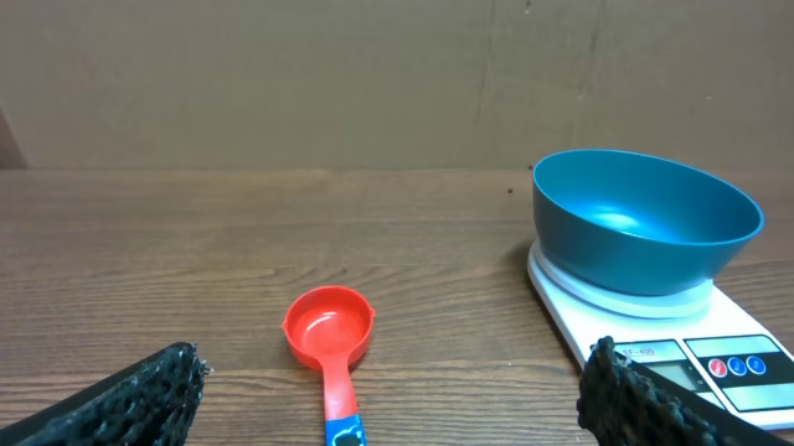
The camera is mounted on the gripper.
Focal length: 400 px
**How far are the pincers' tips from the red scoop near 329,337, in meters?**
Approximately 0.222 meters.

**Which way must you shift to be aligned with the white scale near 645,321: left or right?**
Right.

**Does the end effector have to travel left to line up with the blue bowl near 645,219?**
Nope.

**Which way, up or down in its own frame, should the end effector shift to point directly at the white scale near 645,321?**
Down.

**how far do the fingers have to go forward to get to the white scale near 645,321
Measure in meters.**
Approximately 0.171 meters.

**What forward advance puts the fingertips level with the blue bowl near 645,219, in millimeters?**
Approximately 282 millimeters.

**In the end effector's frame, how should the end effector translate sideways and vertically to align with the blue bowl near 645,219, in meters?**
0.241 meters right / 0.095 meters down.

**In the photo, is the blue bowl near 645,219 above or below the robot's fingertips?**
Above.

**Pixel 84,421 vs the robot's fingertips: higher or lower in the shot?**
Lower.

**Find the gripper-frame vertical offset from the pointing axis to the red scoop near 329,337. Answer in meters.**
0.139 meters down.

